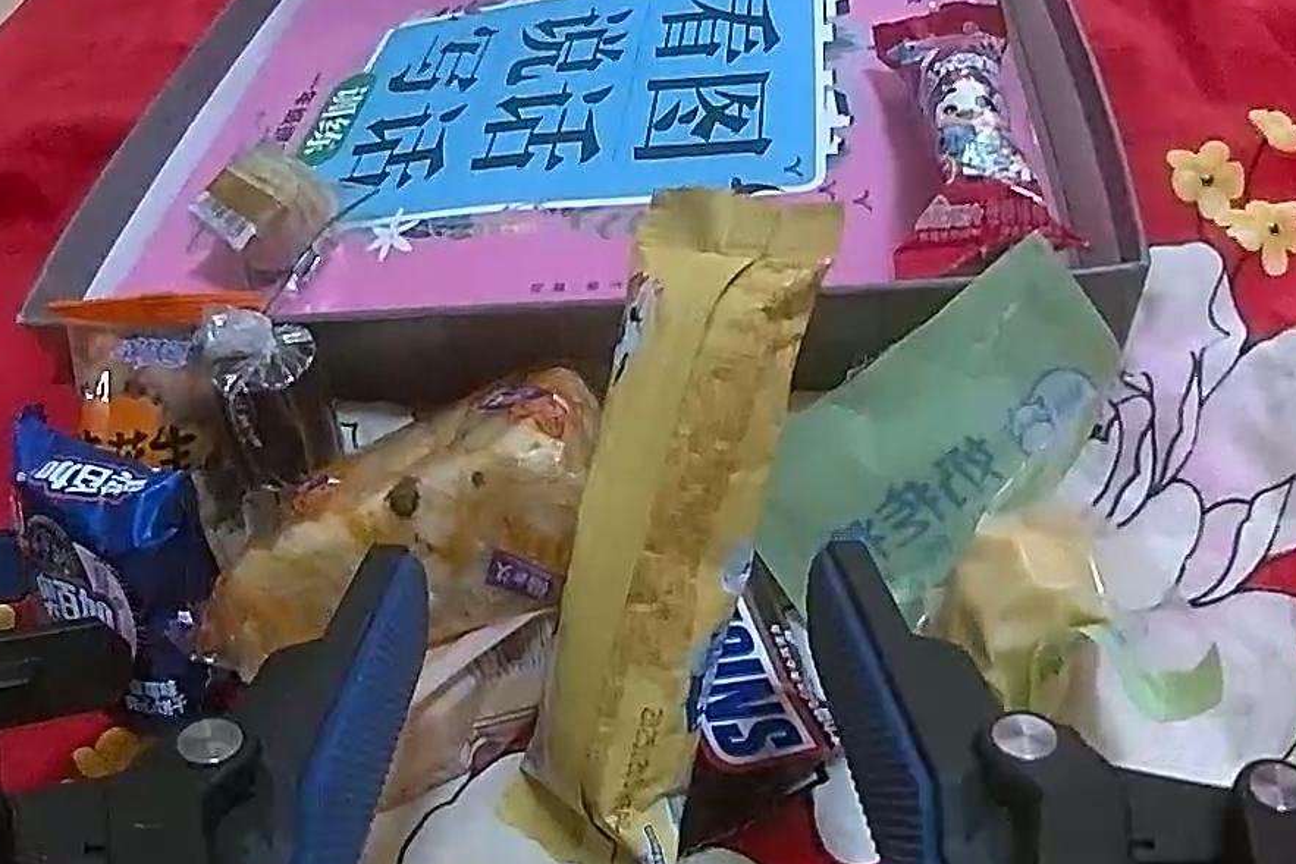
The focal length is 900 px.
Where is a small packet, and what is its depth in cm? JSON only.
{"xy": [727, 267], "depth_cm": 13.7}
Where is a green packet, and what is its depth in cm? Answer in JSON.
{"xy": [981, 407], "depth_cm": 15.6}
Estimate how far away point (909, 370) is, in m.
0.16
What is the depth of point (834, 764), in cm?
14.0
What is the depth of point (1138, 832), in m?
0.07
